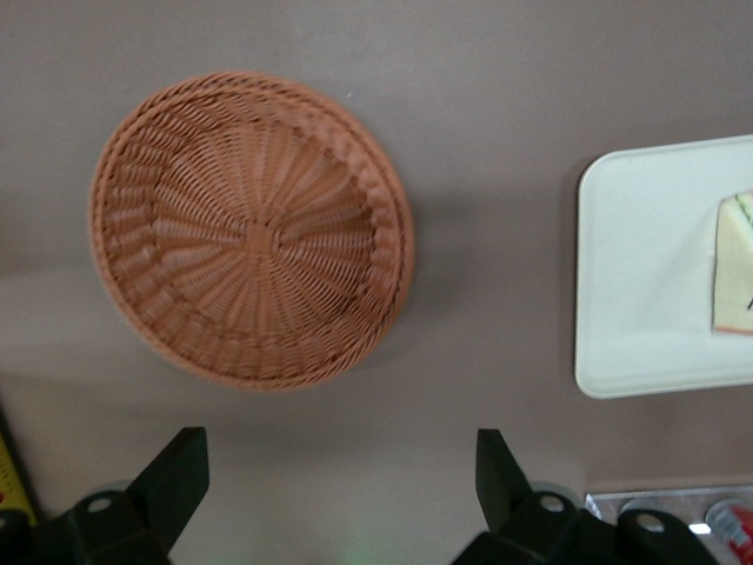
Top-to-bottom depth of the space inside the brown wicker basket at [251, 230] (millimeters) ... 49 mm
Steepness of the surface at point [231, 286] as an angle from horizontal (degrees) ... 1°
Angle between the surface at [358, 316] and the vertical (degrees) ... 36°
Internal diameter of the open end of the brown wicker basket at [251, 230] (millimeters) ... 274 mm
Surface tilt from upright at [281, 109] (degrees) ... 23°
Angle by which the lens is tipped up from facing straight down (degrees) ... 19°
